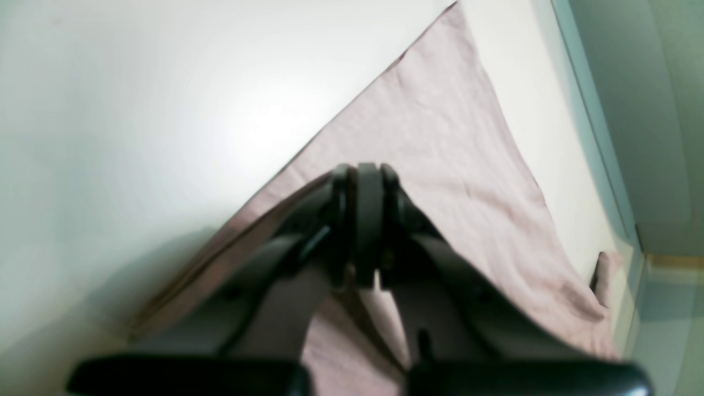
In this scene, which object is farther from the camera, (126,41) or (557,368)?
(126,41)

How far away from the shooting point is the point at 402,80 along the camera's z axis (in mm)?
255

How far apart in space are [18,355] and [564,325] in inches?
20.73

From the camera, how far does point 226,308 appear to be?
0.06 meters

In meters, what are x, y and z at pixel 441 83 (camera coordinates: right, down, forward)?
(0.079, -0.111, 0.282)

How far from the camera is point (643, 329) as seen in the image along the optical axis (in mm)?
632

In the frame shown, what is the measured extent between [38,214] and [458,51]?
1.105ft

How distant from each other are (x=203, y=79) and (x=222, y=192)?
6.8 cm

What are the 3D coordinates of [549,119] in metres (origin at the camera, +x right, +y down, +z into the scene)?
(0.267, -0.114, 0.414)

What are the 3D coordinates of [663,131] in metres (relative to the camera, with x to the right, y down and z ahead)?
(0.555, -0.126, 0.533)

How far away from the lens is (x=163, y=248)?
0.518 ft

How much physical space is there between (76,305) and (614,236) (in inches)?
29.27

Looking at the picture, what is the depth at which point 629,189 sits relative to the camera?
629 mm

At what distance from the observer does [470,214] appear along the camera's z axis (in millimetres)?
295

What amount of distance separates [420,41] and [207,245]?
24.5cm

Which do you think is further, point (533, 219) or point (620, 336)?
point (620, 336)

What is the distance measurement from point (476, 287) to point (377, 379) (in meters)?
0.19

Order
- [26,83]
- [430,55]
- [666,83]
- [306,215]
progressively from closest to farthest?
1. [306,215]
2. [26,83]
3. [430,55]
4. [666,83]

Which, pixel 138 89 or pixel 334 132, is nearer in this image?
pixel 138 89

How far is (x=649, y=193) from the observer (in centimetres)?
62.0

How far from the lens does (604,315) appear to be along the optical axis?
49.6cm

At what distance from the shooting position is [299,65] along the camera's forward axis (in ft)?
0.68

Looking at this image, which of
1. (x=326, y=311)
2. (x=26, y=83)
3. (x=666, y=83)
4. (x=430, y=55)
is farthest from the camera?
(x=666, y=83)
